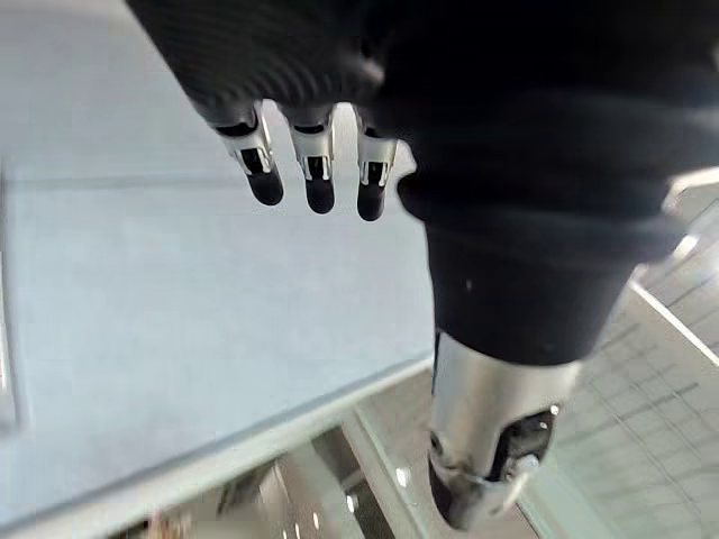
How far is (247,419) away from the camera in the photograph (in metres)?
0.518

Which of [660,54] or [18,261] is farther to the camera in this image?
[18,261]

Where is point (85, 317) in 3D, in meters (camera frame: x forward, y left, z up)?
(0.521, 0.432, -0.060)

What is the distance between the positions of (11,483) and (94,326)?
0.714ft

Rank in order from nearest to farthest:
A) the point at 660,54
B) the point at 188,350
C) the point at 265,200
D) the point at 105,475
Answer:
the point at 660,54 < the point at 265,200 < the point at 105,475 < the point at 188,350

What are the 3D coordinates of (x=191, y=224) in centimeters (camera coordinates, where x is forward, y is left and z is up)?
(73.1, 37.9, 11.7)

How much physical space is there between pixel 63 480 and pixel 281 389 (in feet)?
0.923

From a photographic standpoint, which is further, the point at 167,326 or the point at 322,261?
the point at 322,261

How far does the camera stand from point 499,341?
0.209ft

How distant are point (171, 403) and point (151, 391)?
34 mm

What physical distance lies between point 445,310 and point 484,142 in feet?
0.105

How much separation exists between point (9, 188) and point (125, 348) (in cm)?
40.3

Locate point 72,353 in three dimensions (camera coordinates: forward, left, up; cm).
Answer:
(48.1, 41.8, -10.6)

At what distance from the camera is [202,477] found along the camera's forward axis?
45.2 centimetres

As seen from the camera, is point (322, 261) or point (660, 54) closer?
point (660, 54)

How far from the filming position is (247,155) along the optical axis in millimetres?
122

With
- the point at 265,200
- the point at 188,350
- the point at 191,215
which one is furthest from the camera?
the point at 191,215

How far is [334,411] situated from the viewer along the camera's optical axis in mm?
597

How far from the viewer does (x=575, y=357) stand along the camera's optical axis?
6.4 centimetres

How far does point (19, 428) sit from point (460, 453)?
0.546 m

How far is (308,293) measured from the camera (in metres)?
0.740

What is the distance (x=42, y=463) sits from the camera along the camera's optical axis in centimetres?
39.1

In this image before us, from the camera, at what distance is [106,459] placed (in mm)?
418
